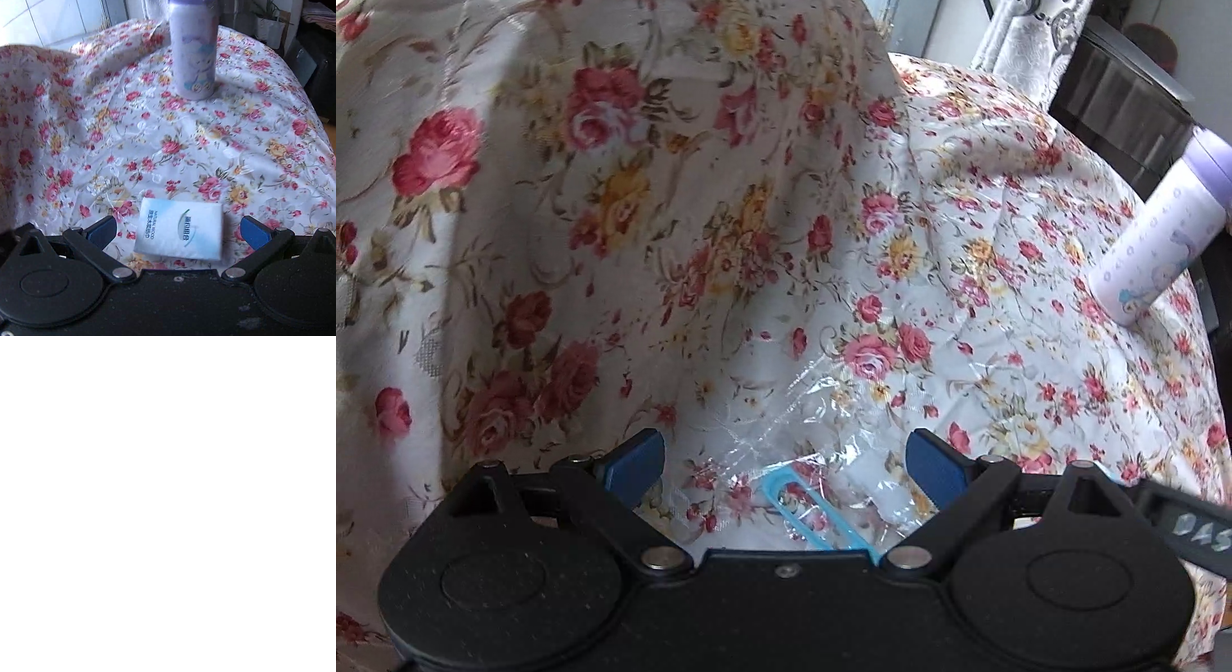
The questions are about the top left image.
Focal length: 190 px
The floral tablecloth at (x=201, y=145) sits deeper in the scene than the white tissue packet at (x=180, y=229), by 7 cm.
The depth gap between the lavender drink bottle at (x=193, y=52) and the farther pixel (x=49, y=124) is 4 cm.
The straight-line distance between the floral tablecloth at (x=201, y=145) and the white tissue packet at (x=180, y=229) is 11 cm.
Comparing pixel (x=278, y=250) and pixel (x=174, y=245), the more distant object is pixel (x=174, y=245).
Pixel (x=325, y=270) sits 5 cm from the camera.
